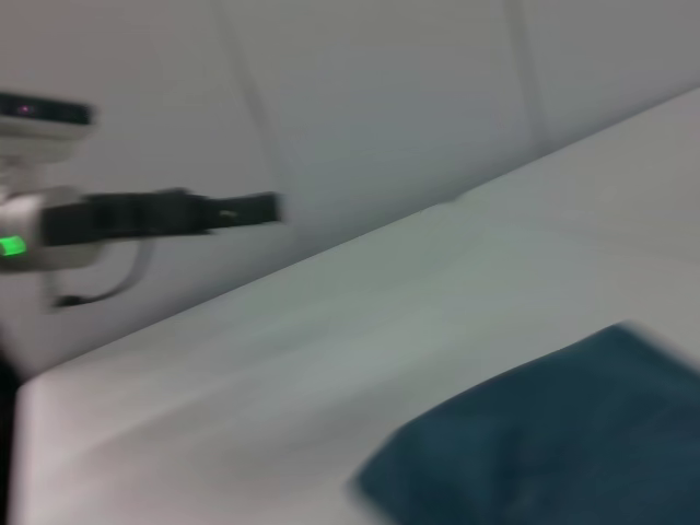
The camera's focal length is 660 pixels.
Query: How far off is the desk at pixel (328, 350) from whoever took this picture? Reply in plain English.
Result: Roughly 63.0 cm.
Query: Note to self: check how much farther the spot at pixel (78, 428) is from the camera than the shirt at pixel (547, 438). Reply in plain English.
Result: by 24.5 cm
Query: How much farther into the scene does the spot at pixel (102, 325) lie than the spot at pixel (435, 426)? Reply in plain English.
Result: Roughly 44.8 cm.
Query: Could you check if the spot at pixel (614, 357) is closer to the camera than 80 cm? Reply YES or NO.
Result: YES
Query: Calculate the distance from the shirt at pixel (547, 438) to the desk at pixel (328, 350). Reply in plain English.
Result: About 27.5 cm apart.
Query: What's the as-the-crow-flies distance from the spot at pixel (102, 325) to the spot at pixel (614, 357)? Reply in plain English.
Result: 66.8 cm or so.
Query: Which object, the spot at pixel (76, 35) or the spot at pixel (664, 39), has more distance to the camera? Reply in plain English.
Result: Farther: the spot at pixel (664, 39)
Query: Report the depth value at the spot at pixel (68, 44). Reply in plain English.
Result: The depth is 79.3 cm.
